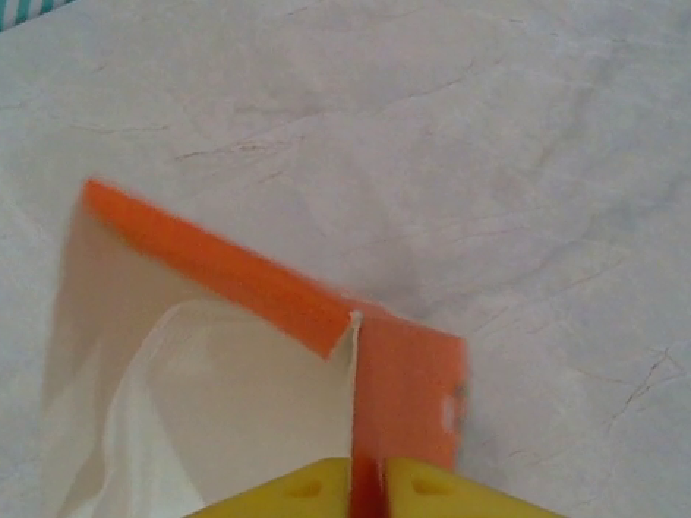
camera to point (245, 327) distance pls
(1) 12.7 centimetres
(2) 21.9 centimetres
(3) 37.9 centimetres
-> 2
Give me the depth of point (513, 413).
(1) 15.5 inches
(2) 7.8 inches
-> 2
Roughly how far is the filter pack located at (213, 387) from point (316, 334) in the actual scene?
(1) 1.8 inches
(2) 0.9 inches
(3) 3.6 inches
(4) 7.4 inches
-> 1
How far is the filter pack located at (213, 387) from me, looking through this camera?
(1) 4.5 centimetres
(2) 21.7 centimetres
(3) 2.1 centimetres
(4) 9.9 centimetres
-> 2
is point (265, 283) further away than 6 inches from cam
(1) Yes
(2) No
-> 1
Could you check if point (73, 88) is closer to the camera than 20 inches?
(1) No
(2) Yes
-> 2
